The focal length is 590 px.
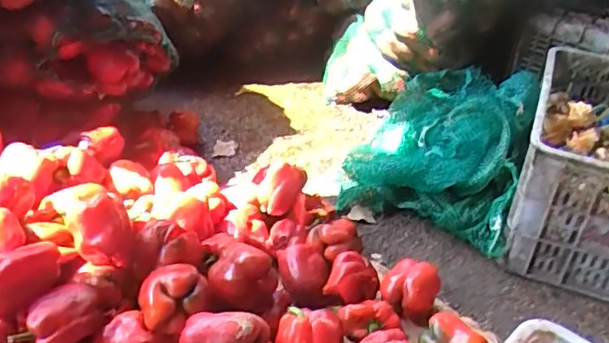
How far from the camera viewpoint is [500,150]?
1.250 meters

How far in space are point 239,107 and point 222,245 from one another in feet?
2.339

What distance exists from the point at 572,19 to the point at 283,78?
93.7 cm

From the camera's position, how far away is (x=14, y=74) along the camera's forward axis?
1145 millimetres

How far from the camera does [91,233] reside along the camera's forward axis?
0.873m

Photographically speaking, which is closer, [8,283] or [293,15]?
[8,283]

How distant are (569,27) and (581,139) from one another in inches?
18.72

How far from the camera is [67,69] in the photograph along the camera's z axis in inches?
46.67

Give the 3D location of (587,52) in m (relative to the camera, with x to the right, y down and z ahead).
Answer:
(0.664, -0.279, 1.374)

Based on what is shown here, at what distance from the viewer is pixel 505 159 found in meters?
1.217

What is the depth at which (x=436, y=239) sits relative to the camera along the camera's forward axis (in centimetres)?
122.1

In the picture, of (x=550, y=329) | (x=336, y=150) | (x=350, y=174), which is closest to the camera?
(x=550, y=329)

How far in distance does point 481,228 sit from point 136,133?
30.40 inches

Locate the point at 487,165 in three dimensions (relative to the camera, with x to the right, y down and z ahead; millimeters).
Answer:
(385, -13, 1233)

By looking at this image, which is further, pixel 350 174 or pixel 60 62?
pixel 350 174

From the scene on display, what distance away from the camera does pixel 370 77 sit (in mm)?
1609

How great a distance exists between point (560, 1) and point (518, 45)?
149 mm

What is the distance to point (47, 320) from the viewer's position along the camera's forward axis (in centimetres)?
78.6

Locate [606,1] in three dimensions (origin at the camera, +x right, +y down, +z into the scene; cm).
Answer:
(70.6, -39.9, 137.1)

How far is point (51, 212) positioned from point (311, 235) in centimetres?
45.3

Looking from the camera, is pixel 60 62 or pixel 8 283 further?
pixel 60 62

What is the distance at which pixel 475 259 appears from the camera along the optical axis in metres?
1.191

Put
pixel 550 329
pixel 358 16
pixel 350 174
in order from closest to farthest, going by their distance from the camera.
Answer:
pixel 550 329
pixel 350 174
pixel 358 16
